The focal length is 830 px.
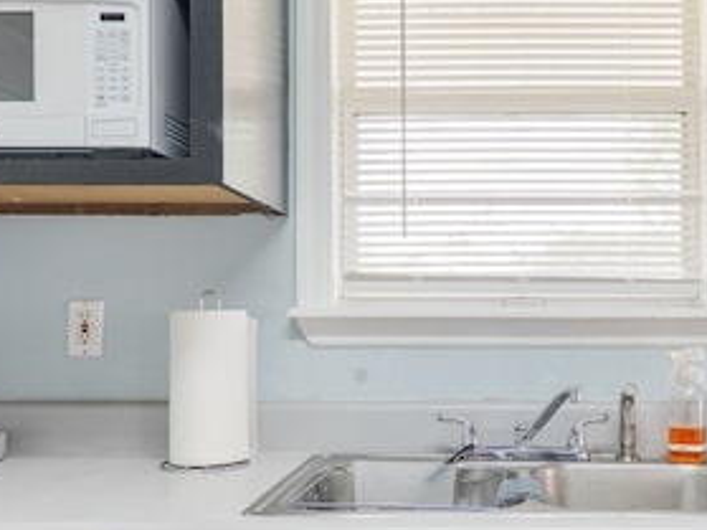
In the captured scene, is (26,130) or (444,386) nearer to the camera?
(26,130)

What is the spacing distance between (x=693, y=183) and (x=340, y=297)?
0.83m

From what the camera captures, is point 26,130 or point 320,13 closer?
point 26,130

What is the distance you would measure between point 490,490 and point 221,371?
1.95 feet

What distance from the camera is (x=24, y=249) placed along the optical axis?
194 cm

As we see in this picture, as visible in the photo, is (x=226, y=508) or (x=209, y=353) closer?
(x=226, y=508)

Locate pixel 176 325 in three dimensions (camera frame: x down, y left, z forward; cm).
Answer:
(12, 33, 164)

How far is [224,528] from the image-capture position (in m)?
1.18

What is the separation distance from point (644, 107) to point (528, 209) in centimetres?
34

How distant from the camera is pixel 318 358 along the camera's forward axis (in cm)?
185

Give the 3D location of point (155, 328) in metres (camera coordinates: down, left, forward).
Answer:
(0.14, 0.43, 1.89)

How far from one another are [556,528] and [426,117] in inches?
41.6

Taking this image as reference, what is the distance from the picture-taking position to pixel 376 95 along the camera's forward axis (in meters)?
1.91

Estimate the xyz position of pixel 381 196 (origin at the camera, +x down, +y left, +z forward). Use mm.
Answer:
(-150, -69, 1893)

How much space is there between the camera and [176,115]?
61.6 inches

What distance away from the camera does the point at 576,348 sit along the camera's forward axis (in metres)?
1.77

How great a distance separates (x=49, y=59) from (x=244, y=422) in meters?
0.73

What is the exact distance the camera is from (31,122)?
146 cm

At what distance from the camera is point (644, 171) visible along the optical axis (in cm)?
183

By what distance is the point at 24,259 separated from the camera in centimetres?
194

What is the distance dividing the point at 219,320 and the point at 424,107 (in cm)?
68
